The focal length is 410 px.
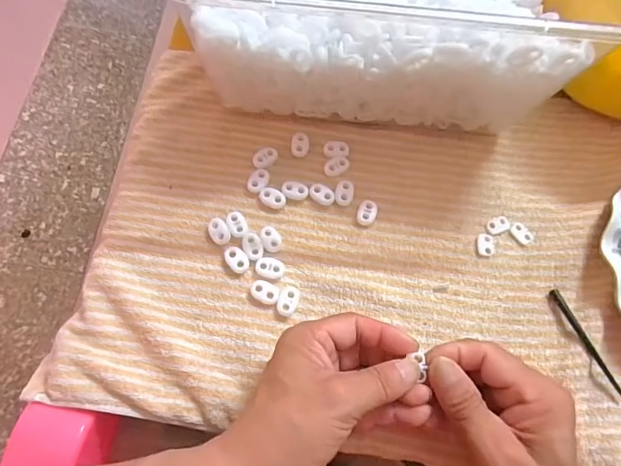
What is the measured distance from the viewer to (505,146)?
383mm

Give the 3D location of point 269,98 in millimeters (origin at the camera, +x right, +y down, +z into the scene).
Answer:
(-34, -110, 337)

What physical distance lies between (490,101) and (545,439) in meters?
0.23

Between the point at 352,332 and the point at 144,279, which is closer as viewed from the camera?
the point at 352,332

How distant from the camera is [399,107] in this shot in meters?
0.34

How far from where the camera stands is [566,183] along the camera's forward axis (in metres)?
0.37

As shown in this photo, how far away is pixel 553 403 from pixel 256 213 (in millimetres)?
235

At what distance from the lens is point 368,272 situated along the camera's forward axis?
33.3 centimetres

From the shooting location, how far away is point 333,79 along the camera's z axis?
0.31 meters

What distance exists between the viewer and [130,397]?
0.28m

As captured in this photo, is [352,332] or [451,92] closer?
[352,332]

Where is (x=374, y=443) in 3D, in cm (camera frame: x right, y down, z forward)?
(4.4, 14.6, 29.0)

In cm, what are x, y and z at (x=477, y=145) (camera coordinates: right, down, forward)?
(15.1, -7.9, 38.3)

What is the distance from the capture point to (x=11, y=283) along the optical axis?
0.79 m

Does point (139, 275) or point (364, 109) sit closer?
point (139, 275)

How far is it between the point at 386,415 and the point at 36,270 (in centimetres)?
79.3

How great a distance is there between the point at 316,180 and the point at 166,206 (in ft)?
0.41

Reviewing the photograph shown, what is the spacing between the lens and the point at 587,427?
0.31 metres

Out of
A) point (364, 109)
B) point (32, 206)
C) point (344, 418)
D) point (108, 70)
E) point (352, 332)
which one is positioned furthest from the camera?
point (108, 70)

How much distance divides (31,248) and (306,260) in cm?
74.3

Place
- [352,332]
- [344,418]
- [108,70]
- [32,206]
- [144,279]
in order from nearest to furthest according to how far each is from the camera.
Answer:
1. [344,418]
2. [352,332]
3. [144,279]
4. [32,206]
5. [108,70]

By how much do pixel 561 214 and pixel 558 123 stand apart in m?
0.09

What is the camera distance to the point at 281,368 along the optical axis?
0.24 m
